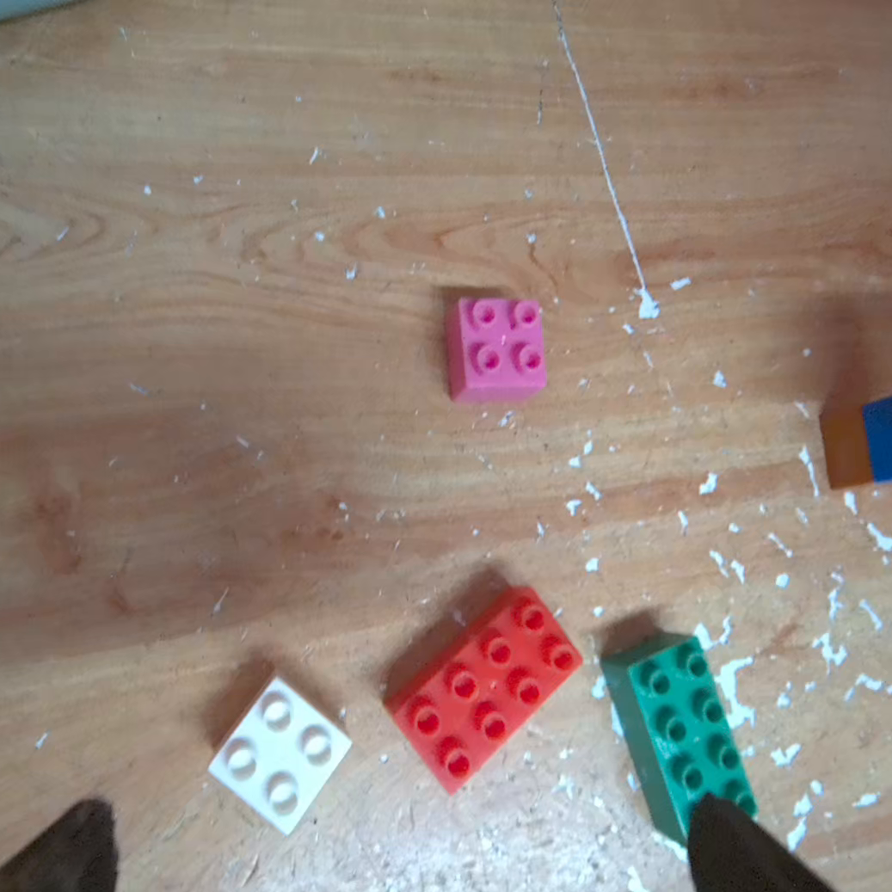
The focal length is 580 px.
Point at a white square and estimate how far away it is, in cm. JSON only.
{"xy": [279, 758], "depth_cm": 17.8}
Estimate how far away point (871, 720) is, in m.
0.248
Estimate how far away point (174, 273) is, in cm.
21.0
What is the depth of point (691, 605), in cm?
23.7
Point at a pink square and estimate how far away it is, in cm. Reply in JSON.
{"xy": [497, 338], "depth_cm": 21.4}
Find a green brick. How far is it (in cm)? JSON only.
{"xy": [663, 690], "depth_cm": 20.5}
